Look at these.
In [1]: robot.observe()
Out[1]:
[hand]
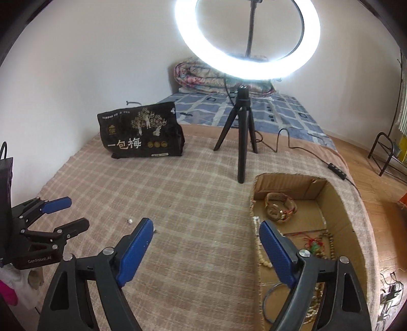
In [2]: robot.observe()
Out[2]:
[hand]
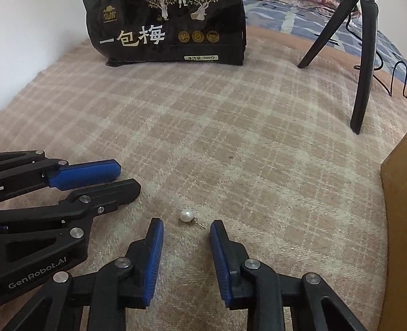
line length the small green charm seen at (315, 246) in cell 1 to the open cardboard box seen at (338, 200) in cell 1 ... 3.6in
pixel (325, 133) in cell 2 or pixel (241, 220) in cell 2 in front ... Pixel (241, 220) in cell 2
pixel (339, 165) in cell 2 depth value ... 6.0in
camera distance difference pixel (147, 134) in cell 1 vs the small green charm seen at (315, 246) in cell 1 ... 7.0in
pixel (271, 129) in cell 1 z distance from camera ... 22.3in
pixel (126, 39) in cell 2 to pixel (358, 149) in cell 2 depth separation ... 3.3in
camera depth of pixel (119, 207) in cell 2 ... 5.6in
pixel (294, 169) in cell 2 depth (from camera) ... 6.0in
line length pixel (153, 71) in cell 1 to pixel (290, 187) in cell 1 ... 38.6in
